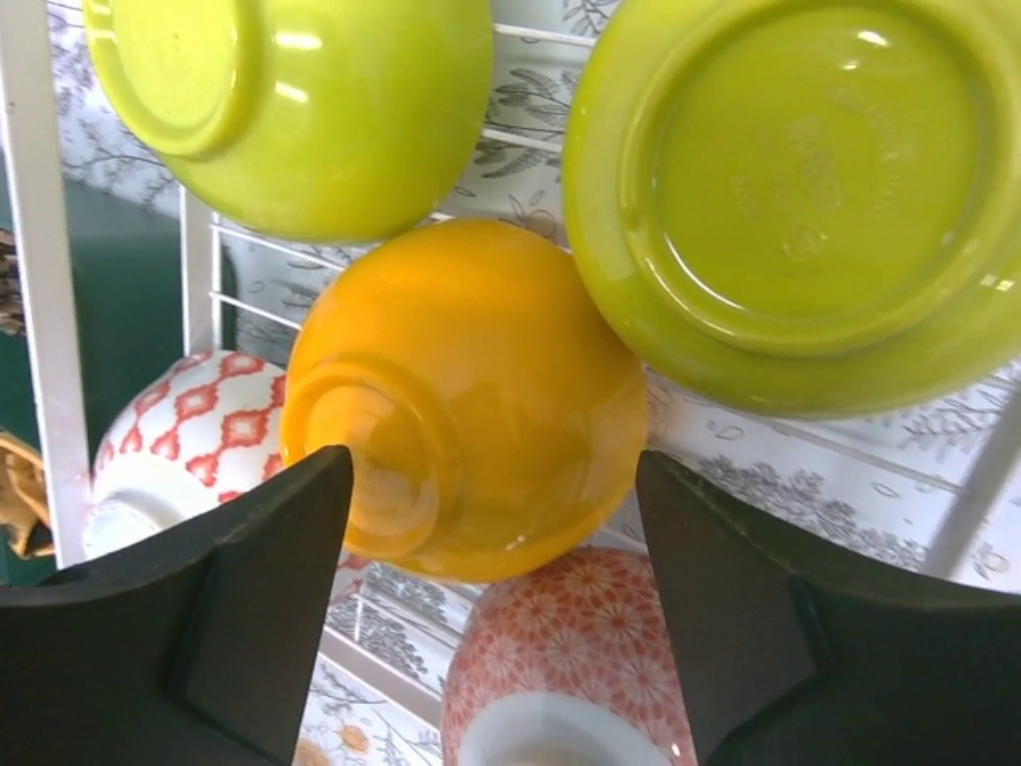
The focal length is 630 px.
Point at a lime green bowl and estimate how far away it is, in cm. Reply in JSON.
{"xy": [321, 120], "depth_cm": 14.4}
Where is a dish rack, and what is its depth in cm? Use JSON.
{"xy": [29, 120], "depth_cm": 17.7}
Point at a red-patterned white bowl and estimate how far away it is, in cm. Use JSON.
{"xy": [562, 679], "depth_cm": 16.3}
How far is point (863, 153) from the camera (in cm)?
9.3
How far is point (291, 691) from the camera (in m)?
0.111
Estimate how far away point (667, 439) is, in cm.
22.3
